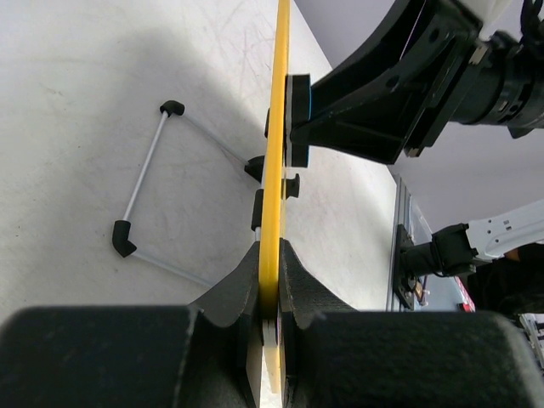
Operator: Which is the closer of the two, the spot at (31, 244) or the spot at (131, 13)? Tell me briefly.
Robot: Going with the spot at (31, 244).
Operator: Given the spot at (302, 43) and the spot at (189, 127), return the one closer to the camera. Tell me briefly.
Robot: The spot at (189, 127) is nearer the lens.
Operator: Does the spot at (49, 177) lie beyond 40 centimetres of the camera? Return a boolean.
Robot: false
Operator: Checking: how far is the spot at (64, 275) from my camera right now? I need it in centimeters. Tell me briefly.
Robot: Around 19.9 centimetres.
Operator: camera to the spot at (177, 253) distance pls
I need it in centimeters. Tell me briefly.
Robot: Approximately 26.6 centimetres.
